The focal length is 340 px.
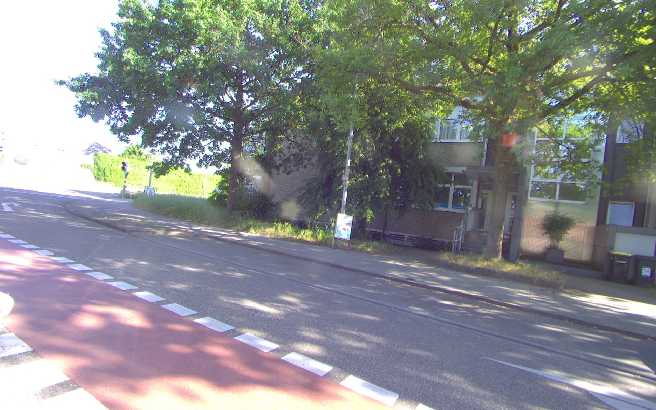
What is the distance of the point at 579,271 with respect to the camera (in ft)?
42.5

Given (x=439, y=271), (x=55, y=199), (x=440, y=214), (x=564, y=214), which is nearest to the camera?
(x=439, y=271)

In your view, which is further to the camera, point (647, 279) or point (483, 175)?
point (483, 175)

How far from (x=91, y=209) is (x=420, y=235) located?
56.3ft

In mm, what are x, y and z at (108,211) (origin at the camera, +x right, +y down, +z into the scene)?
(-10665, -120, 16290)

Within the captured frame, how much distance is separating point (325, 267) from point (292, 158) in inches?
655

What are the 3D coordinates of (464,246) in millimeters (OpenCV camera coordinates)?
(6292, 1447, 15737)

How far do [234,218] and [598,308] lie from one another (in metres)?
13.6

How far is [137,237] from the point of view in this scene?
10587 mm

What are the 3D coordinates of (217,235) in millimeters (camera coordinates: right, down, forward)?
(-4101, 745, 12347)

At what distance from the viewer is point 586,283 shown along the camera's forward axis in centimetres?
1075

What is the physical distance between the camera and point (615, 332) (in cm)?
611

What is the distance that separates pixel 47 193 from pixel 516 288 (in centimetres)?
3055

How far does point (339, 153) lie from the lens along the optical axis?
13202 millimetres

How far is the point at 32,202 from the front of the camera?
1724 cm

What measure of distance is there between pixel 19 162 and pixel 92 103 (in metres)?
62.3

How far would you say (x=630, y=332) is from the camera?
604cm

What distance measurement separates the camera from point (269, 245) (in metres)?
11.2

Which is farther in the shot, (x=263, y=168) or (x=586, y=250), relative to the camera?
(x=263, y=168)

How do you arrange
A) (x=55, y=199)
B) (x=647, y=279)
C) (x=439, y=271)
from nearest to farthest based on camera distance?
(x=439, y=271) → (x=647, y=279) → (x=55, y=199)

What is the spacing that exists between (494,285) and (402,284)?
8.52 ft

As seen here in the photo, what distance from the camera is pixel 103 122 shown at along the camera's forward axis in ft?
46.7

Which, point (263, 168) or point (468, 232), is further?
point (263, 168)
